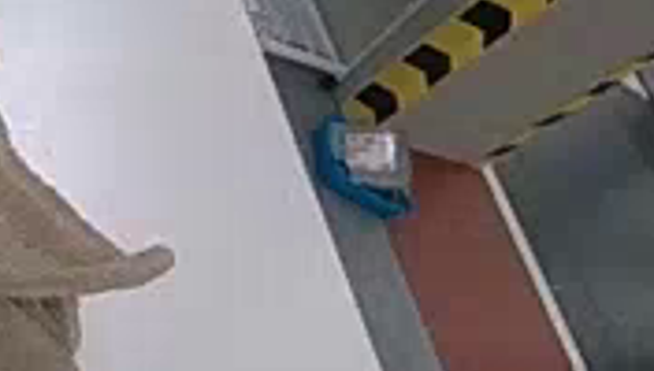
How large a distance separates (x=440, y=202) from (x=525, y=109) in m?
0.41

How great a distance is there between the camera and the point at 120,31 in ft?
1.53

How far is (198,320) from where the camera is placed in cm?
38.8

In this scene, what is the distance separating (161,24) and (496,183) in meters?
2.86

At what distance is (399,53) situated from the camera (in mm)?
2401

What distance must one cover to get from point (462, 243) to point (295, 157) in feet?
7.60

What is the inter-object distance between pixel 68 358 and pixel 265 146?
253mm

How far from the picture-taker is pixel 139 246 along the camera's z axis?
38.5 centimetres

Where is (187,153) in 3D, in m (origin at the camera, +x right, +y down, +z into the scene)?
(-0.080, -0.018, 0.454)

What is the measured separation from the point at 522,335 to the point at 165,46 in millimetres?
2442

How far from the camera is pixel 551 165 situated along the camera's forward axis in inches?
156.42

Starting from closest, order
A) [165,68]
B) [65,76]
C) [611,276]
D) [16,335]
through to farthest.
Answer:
[16,335] → [65,76] → [165,68] → [611,276]

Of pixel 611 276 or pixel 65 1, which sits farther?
pixel 611 276

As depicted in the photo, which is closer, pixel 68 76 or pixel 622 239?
pixel 68 76

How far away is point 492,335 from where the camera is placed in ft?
8.50

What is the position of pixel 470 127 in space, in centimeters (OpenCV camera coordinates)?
(45.4, -18.2, 280.1)

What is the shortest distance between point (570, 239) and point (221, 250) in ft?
11.06

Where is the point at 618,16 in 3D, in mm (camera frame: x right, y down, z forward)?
(801, -465, 2481)

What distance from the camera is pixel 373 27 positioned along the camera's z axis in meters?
2.48

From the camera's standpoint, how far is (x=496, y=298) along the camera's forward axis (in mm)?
2749

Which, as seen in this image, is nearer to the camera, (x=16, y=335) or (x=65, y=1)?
(x=16, y=335)

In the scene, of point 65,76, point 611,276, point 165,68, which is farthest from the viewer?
point 611,276

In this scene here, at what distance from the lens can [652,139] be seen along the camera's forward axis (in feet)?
19.24
